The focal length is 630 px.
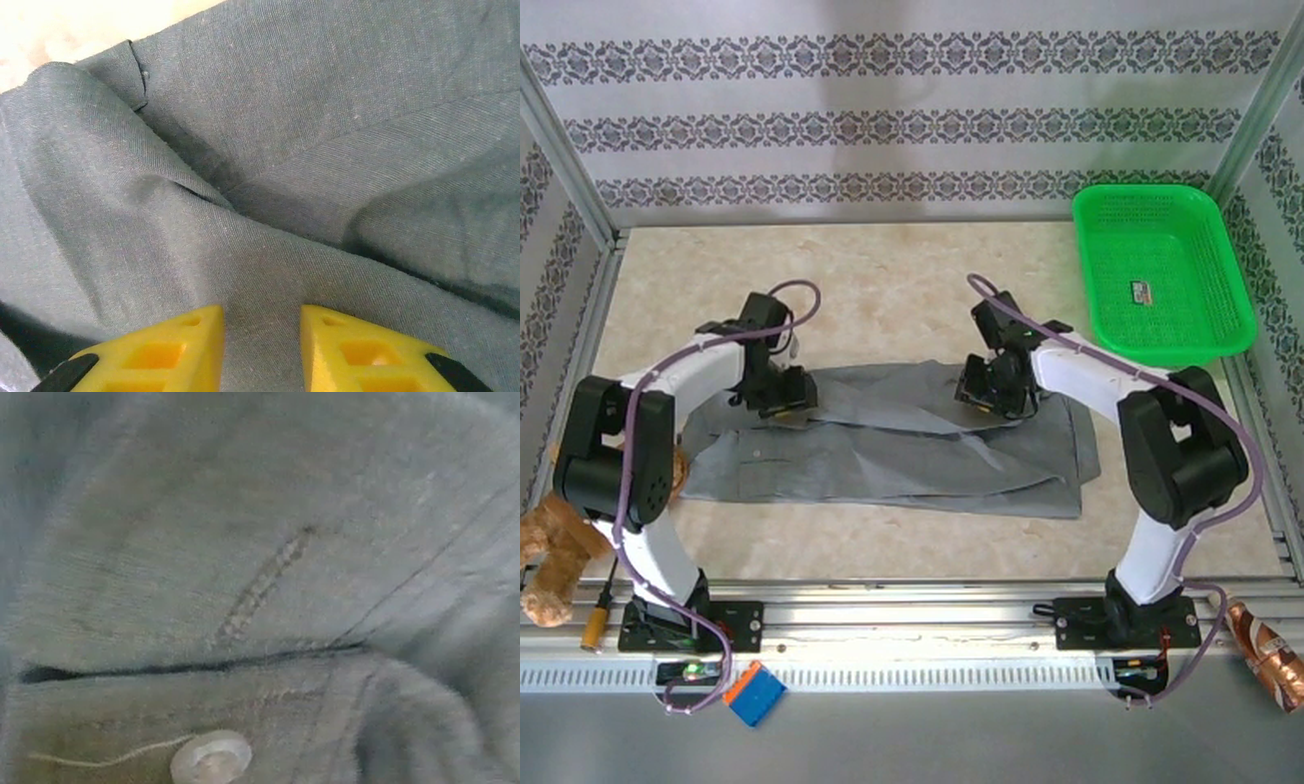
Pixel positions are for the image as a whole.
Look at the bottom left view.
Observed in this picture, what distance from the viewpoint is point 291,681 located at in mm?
95

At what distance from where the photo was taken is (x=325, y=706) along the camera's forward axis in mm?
98

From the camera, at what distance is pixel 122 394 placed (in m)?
0.096

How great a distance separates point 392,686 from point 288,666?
0.021 meters

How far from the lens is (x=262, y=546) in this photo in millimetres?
85

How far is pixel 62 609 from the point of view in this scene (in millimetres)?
80

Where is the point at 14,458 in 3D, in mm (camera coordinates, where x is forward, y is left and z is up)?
(96, 36, 19)

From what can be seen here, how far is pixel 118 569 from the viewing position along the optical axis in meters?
0.080

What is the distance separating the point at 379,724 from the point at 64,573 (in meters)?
0.059

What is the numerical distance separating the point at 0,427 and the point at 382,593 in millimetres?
61

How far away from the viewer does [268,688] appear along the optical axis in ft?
0.308

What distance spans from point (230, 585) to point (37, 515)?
0.034 metres

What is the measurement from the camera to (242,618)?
0.089 metres

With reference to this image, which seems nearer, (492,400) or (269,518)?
(269,518)

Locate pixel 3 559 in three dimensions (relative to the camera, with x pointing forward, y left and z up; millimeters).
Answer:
(99, 39, 4)
